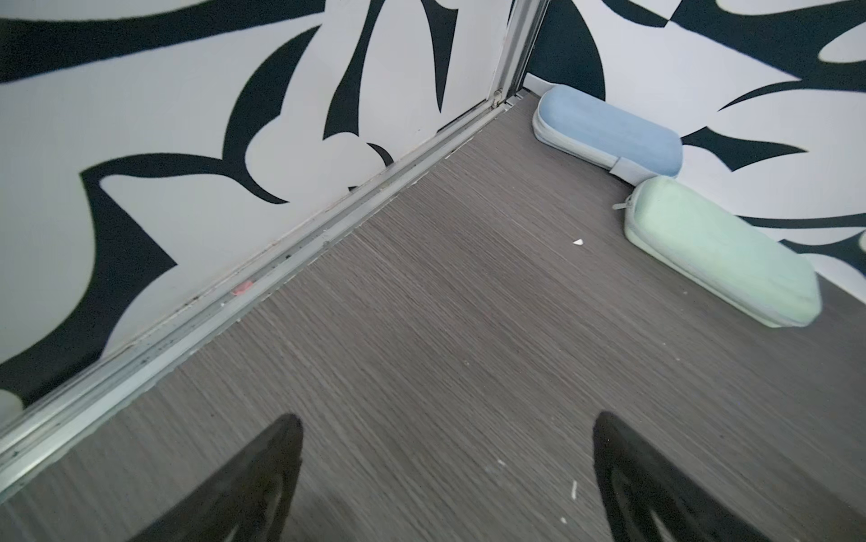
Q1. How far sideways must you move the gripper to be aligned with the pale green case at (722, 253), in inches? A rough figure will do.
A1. Right: 11 inches.

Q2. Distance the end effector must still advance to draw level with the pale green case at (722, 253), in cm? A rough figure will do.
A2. Approx. 19 centimeters.

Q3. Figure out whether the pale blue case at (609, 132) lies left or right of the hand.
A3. Right.

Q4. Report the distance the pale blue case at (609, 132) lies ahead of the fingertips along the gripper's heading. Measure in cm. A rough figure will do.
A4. Approx. 32 centimeters.

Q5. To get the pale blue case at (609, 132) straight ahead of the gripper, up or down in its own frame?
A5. Up.

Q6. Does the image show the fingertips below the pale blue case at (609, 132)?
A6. Yes.

